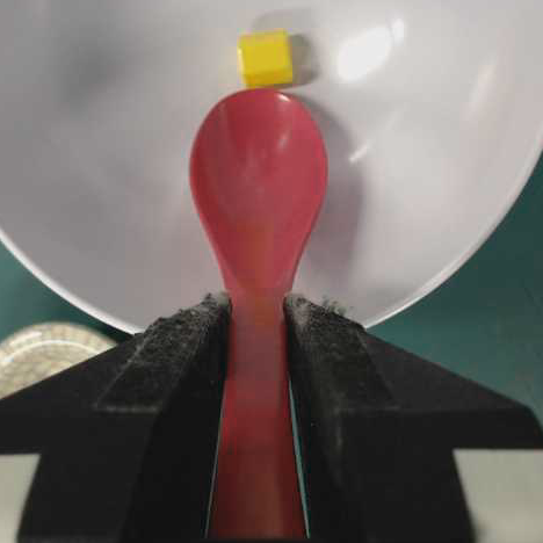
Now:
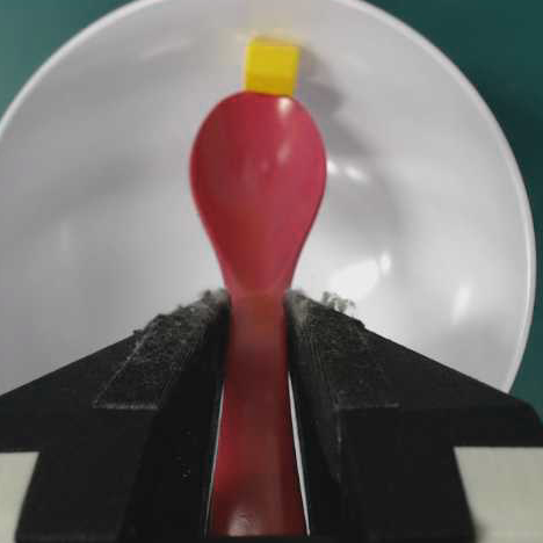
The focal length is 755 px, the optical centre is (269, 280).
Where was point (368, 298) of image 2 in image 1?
[380, 78]
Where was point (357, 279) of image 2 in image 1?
[369, 56]
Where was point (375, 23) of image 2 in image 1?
out of view
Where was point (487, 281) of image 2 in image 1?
[517, 50]
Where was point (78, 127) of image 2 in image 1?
out of view
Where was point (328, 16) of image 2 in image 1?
out of view
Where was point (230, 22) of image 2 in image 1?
out of view
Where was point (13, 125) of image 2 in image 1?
out of view
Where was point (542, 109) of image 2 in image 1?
out of view
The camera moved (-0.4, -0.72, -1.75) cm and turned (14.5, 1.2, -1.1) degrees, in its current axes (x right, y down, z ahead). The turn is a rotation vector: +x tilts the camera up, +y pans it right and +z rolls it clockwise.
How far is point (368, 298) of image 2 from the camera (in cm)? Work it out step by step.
Match in image 1: (380, 78)
Lens distortion: small
Corrected for the turn = (380, 78) rotated by (-14.5, -1.2, 1.1) degrees = (362, 276)
Parallax in y = 276 - 298 = -22 px
Pixels from centre = 276 - 280 = -4 px
Depth = (focal length * move down - pixels from centre * move ahead) / parallax = (755 * (-0.72) - (-4) * (-1.75)) / (-22) = (-543.6 - 7) / (-22) = -550.6 / (-22) = 25.0 cm
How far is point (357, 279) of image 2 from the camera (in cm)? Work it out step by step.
Match in image 1: (369, 56)
Lens distortion: small
Corrected for the turn = (369, 56) rotated by (-14.5, -1.2, 1.1) degrees = (351, 255)
Parallax in y = 255 - 279 = -24 px
Pixels from centre = 255 - 280 = -25 px
Depth = (focal length * move down - pixels from centre * move ahead) / parallax = (755 * (-0.72) - (-25) * (-1.75)) / (-24) = (-543.6 - 43.75) / (-24) = -587.35 / (-24) = 24.5 cm
